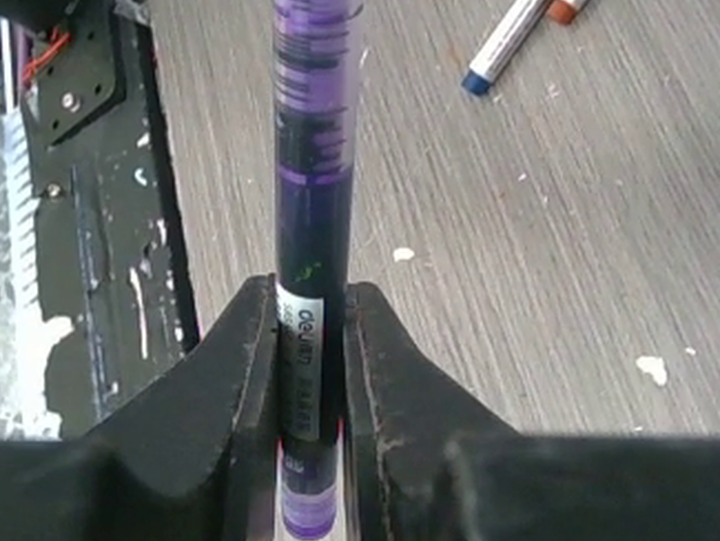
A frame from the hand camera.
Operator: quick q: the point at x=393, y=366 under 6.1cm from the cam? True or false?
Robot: False.
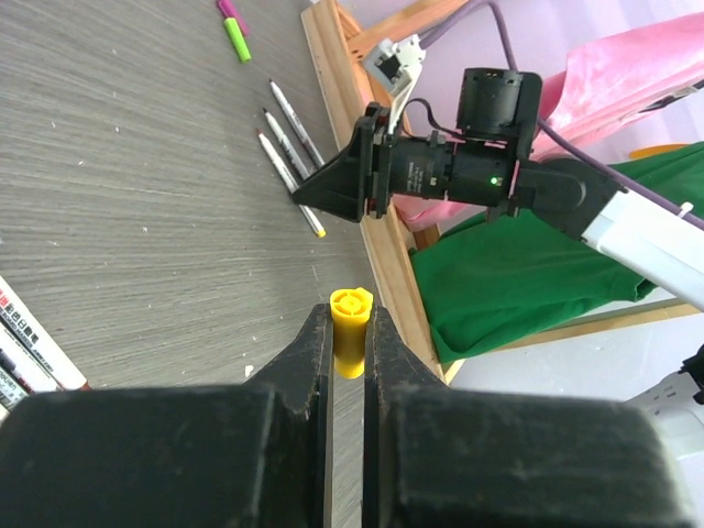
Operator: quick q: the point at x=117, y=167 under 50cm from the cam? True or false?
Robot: True.
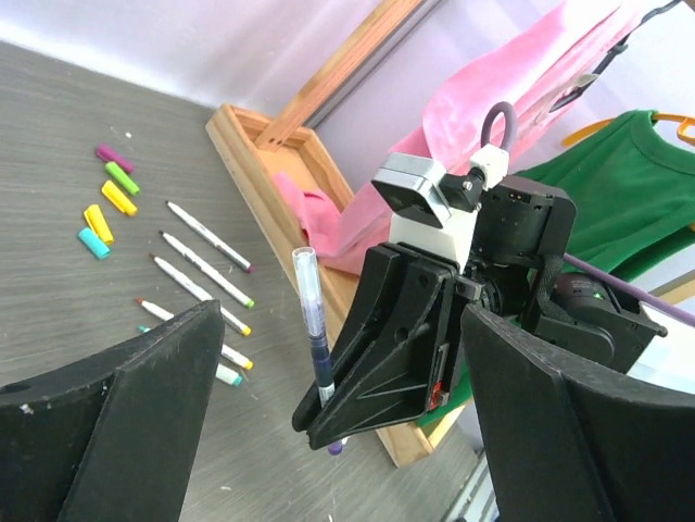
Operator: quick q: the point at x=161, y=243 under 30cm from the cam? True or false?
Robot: False.
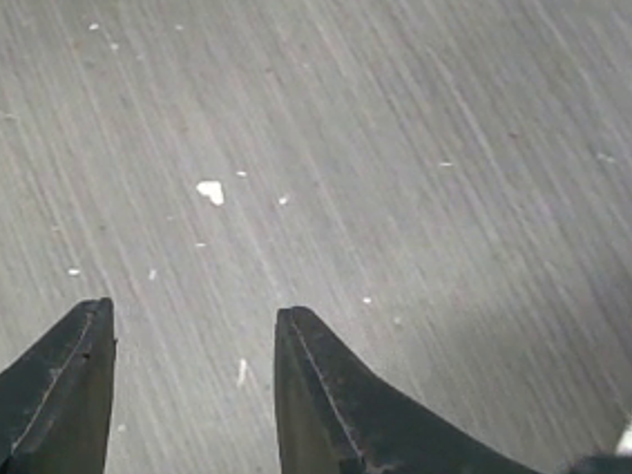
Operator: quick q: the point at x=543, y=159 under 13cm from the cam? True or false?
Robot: False.
